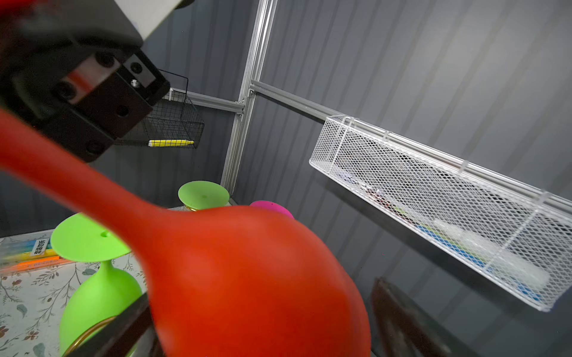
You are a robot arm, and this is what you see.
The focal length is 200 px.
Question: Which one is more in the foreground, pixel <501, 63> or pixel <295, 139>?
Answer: Pixel <501, 63>

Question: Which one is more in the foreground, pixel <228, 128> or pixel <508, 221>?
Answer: Pixel <508, 221>

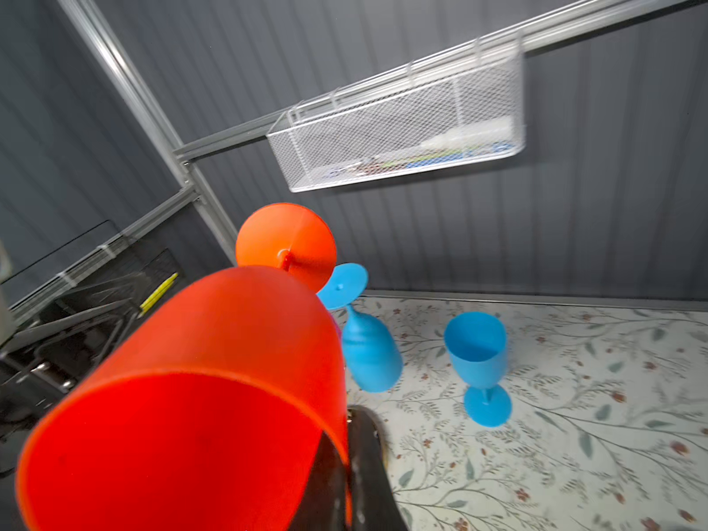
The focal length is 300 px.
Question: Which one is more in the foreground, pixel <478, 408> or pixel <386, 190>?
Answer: Pixel <478, 408>

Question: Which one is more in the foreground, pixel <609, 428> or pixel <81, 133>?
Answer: Pixel <609, 428>

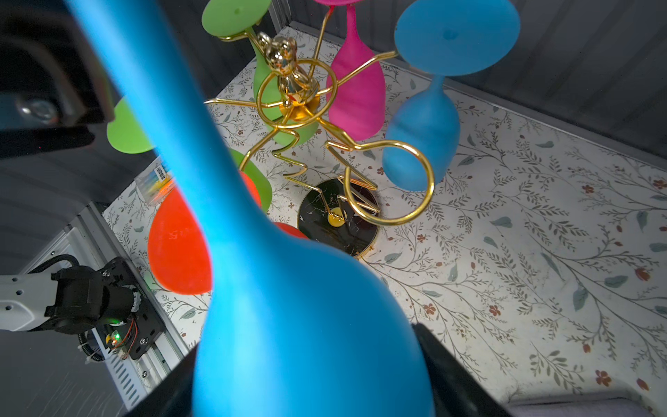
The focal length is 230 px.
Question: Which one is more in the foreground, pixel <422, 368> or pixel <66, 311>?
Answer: Pixel <422, 368>

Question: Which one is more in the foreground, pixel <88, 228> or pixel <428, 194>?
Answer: Pixel <428, 194>

